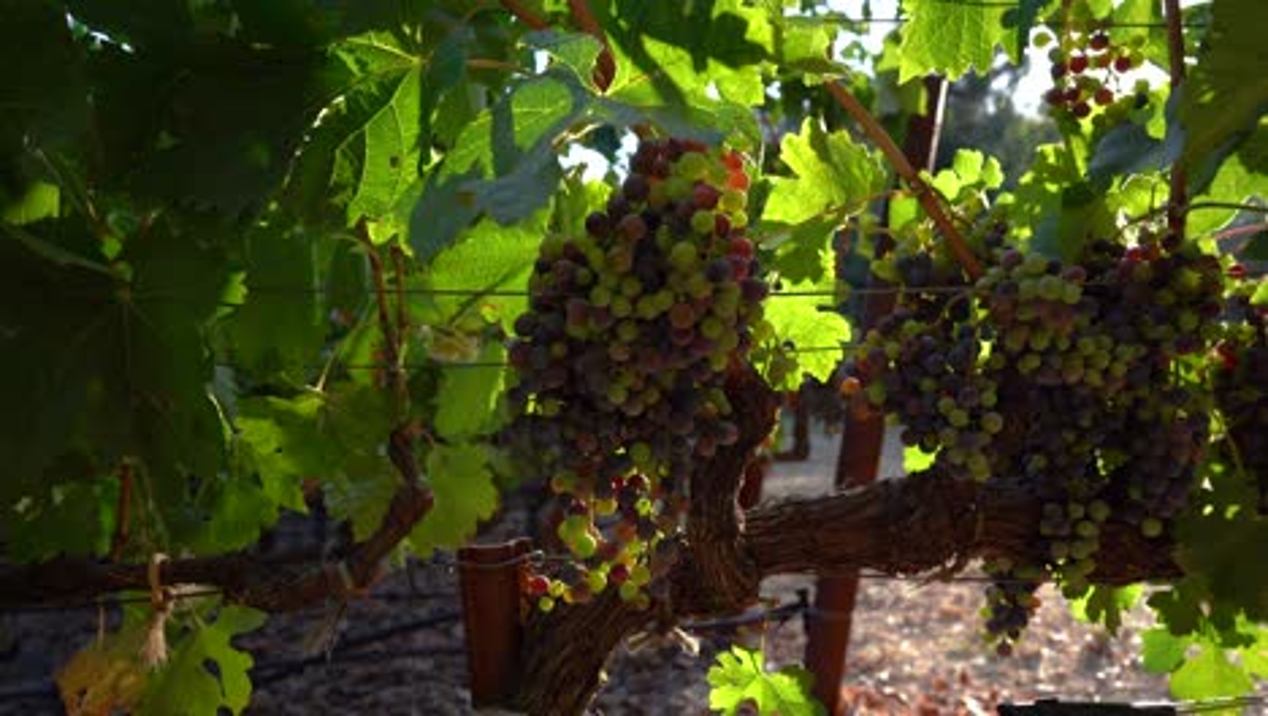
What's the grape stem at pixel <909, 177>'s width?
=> 0.9 cm
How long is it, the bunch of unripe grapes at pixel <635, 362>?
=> 22.2 cm
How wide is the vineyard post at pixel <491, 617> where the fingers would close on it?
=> 3.5 cm
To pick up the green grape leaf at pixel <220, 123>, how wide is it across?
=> 11.8 cm
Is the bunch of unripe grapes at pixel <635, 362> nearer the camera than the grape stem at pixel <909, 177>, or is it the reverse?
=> The bunch of unripe grapes
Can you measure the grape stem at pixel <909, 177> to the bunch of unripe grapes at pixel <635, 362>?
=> 24.7 cm
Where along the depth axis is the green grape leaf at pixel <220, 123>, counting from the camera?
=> 103.1 cm
